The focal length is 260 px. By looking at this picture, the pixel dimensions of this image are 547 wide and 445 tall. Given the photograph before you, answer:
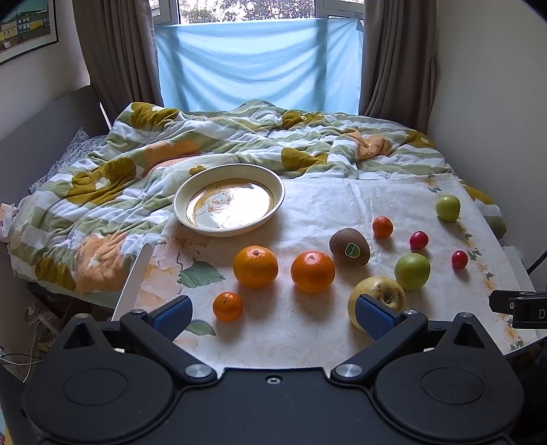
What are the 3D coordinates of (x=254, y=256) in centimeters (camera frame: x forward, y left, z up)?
(31.8, 2.4, -2.1)

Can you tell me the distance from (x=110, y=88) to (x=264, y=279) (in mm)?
1647

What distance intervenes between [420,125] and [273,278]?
1.53m

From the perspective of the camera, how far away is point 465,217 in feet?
1.39

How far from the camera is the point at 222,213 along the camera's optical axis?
1.436 feet

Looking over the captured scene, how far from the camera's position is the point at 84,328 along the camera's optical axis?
0.240ft

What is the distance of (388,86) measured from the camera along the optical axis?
3.931ft

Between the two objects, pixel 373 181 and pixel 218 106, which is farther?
pixel 218 106

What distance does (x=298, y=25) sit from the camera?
3.652 ft

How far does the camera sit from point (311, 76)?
1.35 meters

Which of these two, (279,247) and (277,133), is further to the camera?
(277,133)

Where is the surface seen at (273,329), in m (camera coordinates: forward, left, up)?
(0.296, 0.000, -0.109)

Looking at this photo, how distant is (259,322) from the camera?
30.3cm

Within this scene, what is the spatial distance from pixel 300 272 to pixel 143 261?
22.8 centimetres

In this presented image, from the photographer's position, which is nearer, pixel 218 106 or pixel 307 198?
pixel 307 198

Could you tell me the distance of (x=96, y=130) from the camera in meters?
1.20

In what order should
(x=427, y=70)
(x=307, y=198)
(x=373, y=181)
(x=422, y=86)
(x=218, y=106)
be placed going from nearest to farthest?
(x=307, y=198), (x=373, y=181), (x=427, y=70), (x=422, y=86), (x=218, y=106)

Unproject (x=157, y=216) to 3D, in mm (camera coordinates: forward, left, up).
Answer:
(738, 364, 72)

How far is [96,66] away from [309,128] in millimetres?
1394

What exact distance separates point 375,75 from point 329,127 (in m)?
0.59

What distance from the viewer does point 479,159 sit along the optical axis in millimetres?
834

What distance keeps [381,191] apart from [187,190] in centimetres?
38.7

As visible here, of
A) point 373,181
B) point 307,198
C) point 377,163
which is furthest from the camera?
point 377,163
